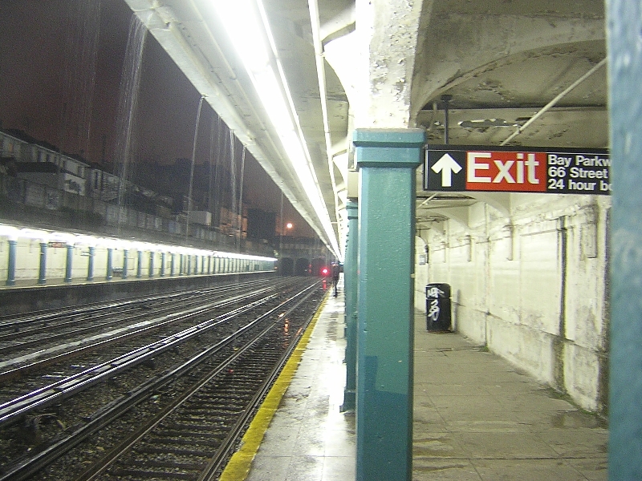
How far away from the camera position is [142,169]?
65.1 metres

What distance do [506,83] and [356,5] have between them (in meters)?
2.43

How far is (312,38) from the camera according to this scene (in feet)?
14.2

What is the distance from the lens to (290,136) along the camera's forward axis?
22.4 feet

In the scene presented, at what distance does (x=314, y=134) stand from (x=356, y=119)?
4365 millimetres

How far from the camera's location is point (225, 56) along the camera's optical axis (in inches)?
192

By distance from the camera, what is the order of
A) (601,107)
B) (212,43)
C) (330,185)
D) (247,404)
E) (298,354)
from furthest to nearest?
(330,185) → (298,354) → (247,404) → (601,107) → (212,43)

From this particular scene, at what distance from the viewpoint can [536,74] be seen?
4969 mm

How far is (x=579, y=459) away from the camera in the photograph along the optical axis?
4641mm

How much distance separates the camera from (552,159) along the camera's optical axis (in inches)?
160

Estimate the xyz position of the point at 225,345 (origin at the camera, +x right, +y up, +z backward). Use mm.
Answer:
(-2468, -2695, -12648)

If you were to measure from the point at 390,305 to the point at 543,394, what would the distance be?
4903 millimetres

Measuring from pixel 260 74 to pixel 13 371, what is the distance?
282 inches

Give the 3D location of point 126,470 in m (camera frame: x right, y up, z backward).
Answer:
(-1.91, -2.26, -4.82)

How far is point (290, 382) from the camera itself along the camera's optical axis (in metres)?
8.01

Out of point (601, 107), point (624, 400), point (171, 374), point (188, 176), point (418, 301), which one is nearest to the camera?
point (624, 400)

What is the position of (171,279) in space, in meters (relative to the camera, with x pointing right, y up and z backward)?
(-10.54, -2.74, -34.62)

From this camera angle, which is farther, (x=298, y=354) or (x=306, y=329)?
(x=306, y=329)

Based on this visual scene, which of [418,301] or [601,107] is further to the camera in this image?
[418,301]

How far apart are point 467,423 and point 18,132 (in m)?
33.4

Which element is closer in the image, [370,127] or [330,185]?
[370,127]

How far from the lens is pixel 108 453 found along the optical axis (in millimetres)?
5121

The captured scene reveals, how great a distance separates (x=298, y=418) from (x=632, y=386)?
5692mm
